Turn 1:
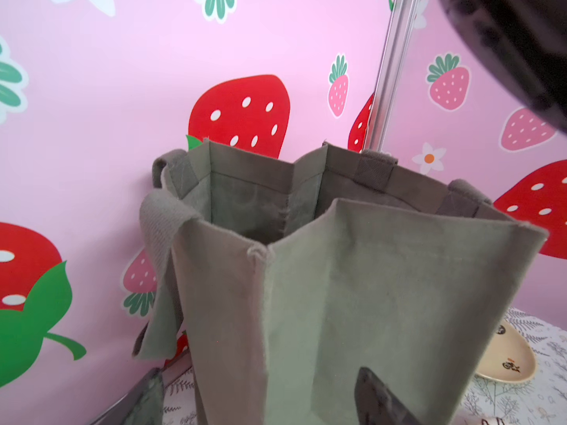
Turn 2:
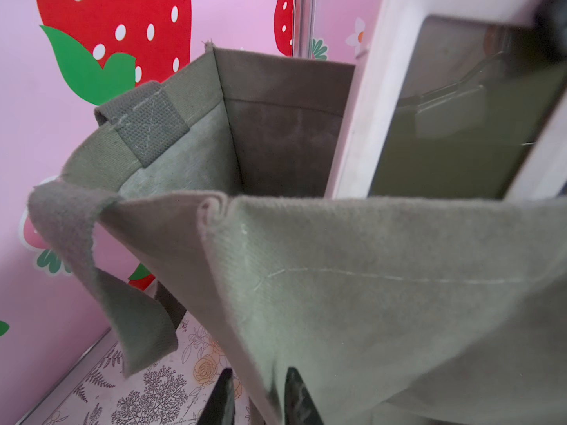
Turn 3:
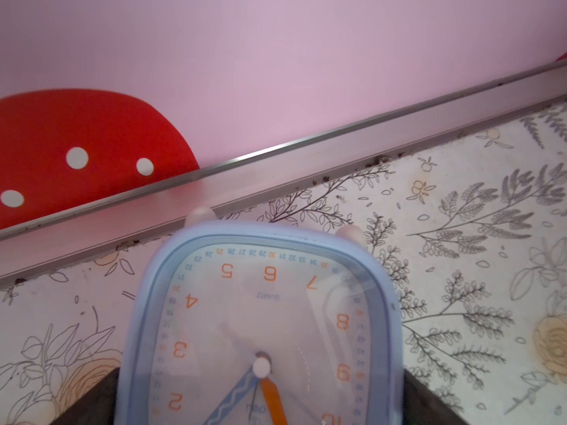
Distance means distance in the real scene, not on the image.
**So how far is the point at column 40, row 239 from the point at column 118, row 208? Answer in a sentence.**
The straight-line distance between the point at column 40, row 239 and the point at column 118, row 208 is 4.3 cm.

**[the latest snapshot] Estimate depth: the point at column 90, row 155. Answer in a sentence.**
From the lens, the point at column 90, row 155 is about 12.9 cm away.

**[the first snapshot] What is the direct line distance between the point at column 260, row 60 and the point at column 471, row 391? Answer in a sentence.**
Going straight from the point at column 260, row 60 to the point at column 471, row 391 covers 48.4 cm.

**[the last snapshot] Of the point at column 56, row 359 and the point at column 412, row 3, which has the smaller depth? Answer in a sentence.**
In the comparison between the point at column 56, row 359 and the point at column 412, row 3, the closer to the camera is the point at column 56, row 359.

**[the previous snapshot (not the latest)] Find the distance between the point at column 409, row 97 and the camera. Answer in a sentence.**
Looking through the camera, the point at column 409, row 97 is about 10.2 cm away.

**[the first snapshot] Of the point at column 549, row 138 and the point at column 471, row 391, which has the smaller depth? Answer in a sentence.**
Out of the point at column 549, row 138 and the point at column 471, row 391, closest to the camera is the point at column 471, row 391.

